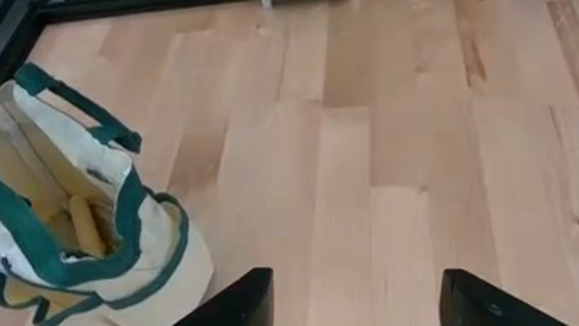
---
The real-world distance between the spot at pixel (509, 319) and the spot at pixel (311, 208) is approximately 388 millimetres.
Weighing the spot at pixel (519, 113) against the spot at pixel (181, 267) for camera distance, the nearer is the spot at pixel (181, 267).
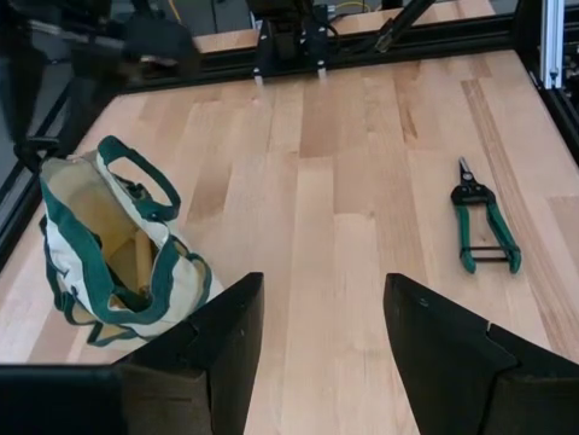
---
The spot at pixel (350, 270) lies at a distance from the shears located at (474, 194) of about 169 millimetres.
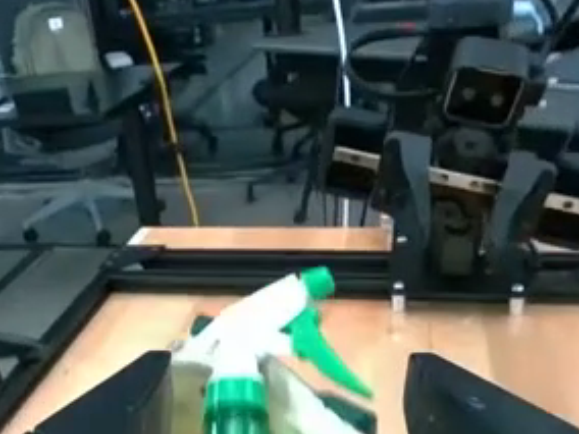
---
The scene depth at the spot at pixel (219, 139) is 3688 millimetres.
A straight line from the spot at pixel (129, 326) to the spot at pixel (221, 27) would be 3111 millimetres long.
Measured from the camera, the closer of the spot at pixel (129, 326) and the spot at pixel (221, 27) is the spot at pixel (129, 326).
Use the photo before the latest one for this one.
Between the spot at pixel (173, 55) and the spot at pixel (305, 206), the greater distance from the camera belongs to the spot at pixel (305, 206).
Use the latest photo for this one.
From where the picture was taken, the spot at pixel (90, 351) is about 611 millimetres away.
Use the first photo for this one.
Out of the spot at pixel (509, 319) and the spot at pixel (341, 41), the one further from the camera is the spot at pixel (341, 41).
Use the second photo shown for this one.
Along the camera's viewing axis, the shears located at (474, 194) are 443 millimetres out.
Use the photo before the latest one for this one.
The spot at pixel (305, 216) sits 478 millimetres from the camera.
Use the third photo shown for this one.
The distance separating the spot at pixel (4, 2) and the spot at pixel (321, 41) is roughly 2259 millimetres.
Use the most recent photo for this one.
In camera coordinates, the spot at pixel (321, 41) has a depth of 1347 millimetres.
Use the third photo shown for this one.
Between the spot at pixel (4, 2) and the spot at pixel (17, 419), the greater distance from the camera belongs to the spot at pixel (4, 2).
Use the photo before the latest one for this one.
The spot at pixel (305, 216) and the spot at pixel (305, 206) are 15 millimetres apart.
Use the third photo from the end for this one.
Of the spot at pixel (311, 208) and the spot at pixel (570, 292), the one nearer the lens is the spot at pixel (570, 292).
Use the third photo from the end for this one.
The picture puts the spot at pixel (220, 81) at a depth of 604 millimetres.
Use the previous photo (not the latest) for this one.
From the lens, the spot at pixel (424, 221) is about 445 millimetres away.
